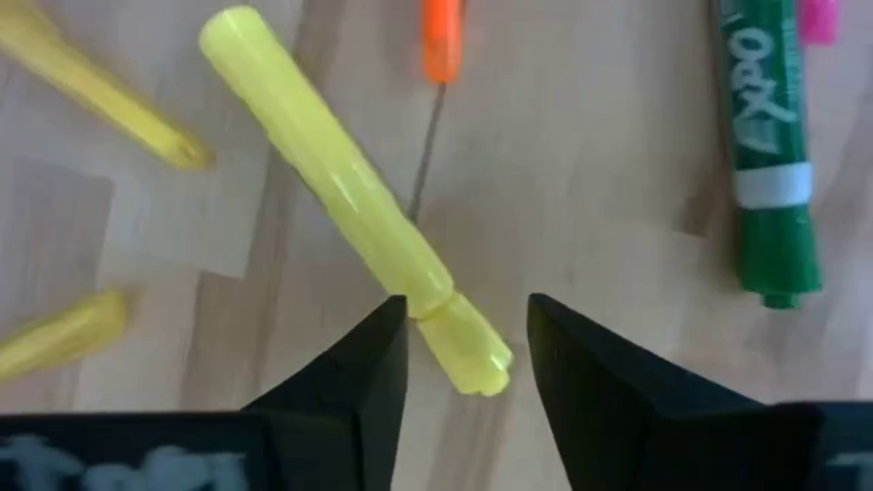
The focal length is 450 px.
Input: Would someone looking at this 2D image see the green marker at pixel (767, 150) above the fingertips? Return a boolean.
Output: True
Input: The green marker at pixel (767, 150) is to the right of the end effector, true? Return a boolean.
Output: True
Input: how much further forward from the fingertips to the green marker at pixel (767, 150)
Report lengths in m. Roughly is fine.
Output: 0.02 metres
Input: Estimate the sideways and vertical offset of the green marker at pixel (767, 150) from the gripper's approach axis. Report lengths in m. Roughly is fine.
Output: 0.08 metres to the right; 0.04 metres up
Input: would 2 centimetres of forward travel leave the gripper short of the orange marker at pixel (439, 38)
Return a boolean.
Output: True
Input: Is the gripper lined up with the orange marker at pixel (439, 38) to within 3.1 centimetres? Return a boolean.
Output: False
